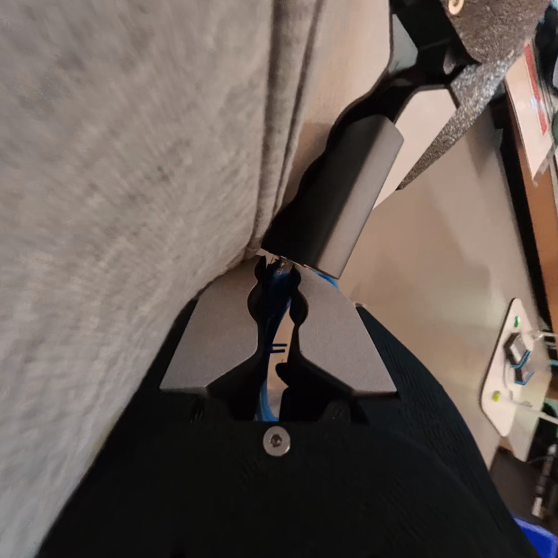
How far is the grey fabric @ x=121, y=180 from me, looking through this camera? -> 30 mm.
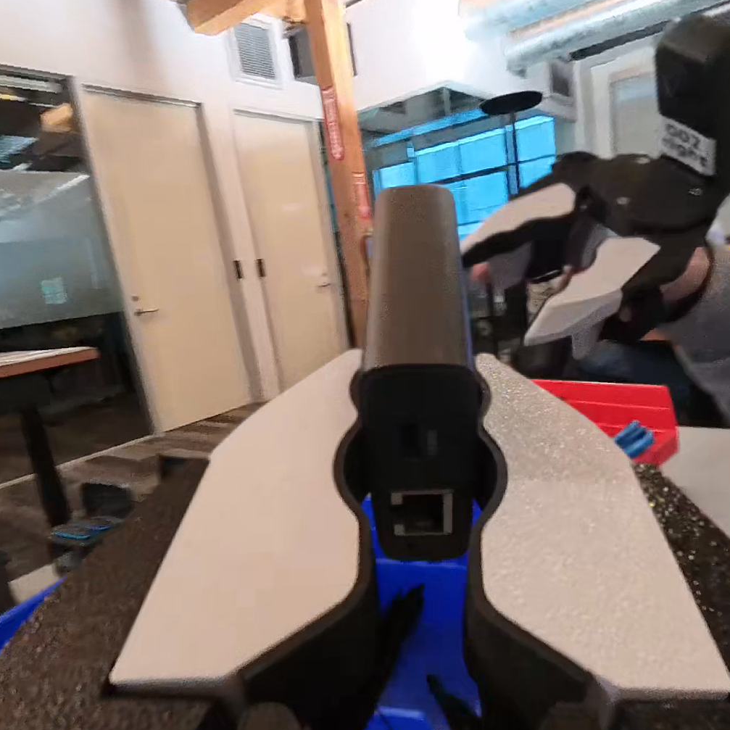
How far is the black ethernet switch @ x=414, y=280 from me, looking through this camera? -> 97 mm.
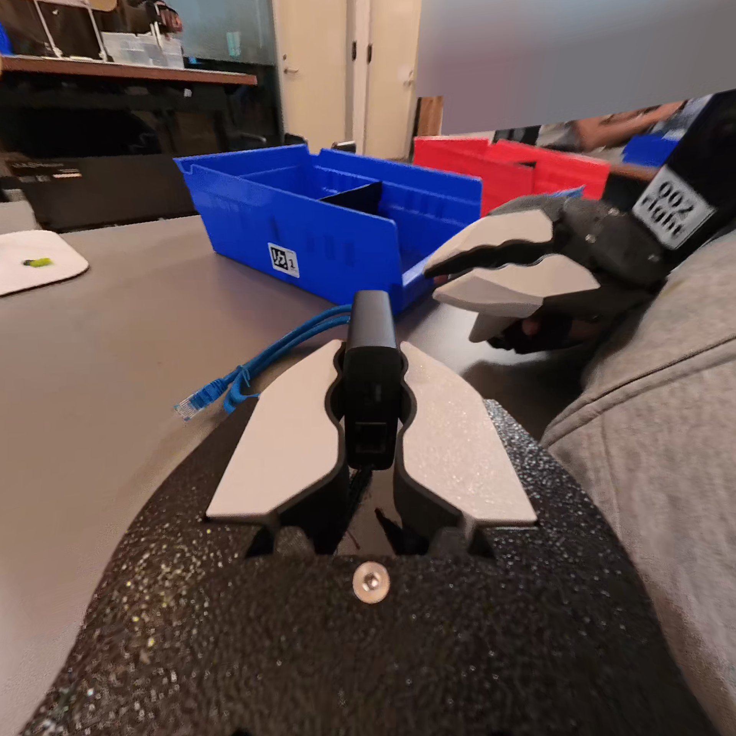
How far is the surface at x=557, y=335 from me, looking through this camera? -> 187 mm.
